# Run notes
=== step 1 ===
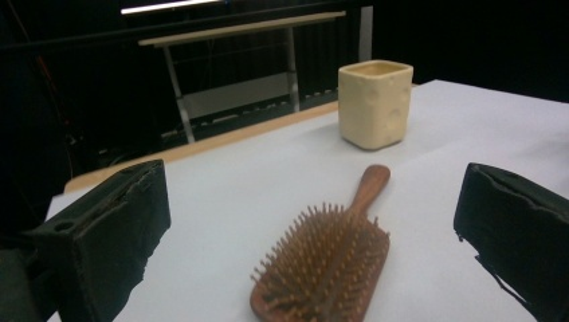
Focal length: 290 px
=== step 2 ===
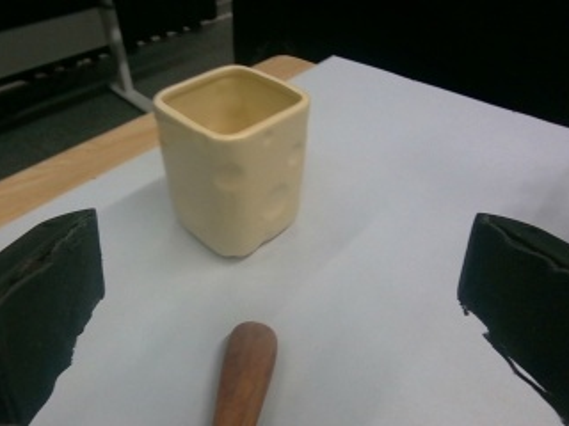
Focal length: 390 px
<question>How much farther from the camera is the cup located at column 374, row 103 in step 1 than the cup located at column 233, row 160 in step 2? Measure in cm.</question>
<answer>16.5 cm.</answer>
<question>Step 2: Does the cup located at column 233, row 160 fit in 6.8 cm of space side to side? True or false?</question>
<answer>False.</answer>
